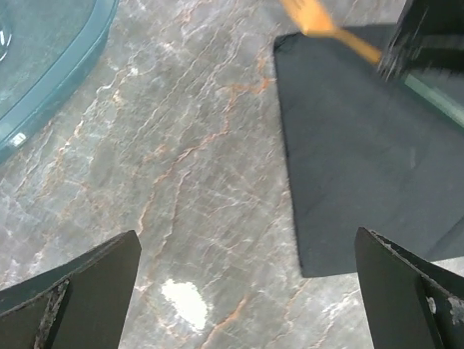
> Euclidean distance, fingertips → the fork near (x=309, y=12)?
9.6 in.
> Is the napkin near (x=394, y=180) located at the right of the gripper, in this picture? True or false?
True.
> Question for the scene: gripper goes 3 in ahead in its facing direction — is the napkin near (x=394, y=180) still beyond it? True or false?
True.
